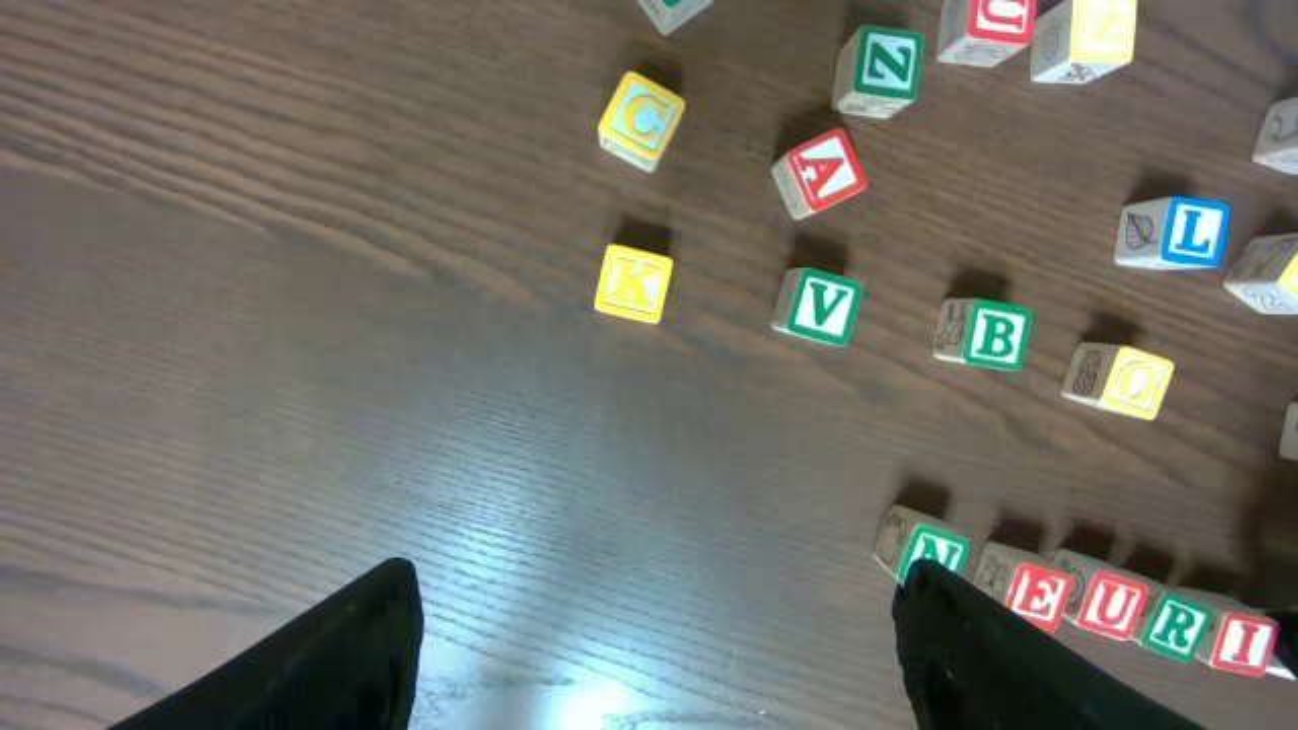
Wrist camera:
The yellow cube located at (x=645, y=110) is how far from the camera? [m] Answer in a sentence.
The distance between the lens and the yellow cube located at (x=645, y=110) is 0.286 m.
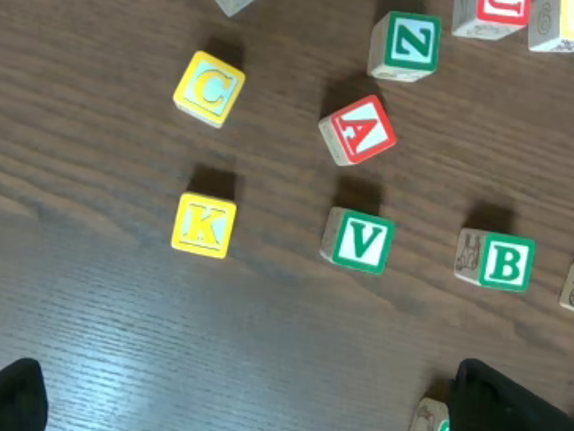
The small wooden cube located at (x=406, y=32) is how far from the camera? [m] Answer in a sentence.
The distance between the lens and the small wooden cube located at (x=406, y=32) is 0.275 m.
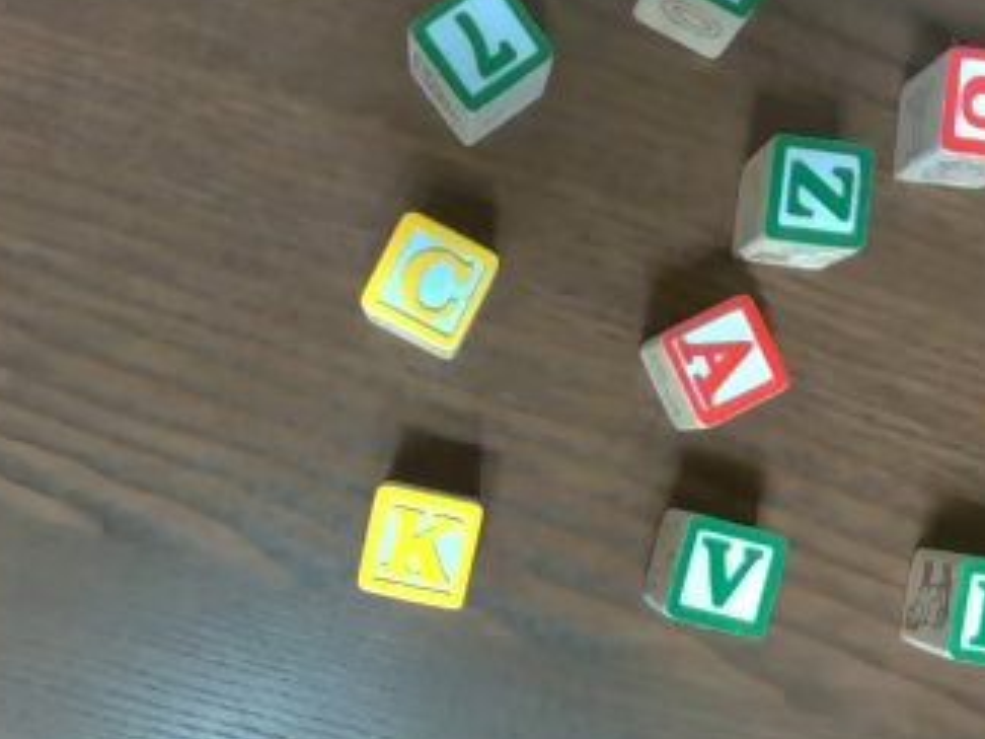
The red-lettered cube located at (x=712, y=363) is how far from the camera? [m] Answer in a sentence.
The distance between the lens and the red-lettered cube located at (x=712, y=363) is 0.277 m.
